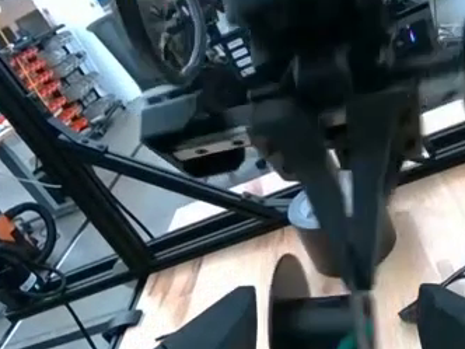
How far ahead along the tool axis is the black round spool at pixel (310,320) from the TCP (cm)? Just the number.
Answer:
5.6
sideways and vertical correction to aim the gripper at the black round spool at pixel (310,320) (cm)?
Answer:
0.4 left, 3.8 down
